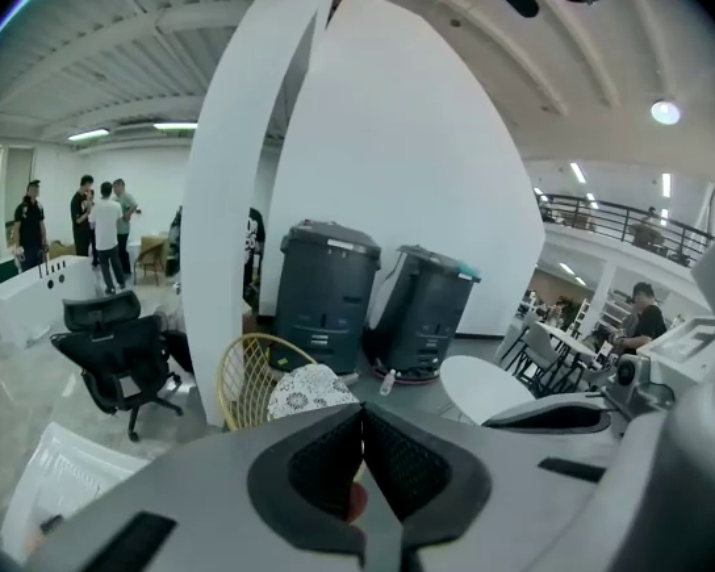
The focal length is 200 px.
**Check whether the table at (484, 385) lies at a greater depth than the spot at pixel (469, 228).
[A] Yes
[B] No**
B

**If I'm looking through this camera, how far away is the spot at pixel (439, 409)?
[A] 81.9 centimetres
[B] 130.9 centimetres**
B

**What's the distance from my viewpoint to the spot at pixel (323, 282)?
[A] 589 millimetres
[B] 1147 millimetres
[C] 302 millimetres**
B

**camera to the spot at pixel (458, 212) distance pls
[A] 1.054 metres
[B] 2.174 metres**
B

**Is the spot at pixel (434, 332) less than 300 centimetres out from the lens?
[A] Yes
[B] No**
A

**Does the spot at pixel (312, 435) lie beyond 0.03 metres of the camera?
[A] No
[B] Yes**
B

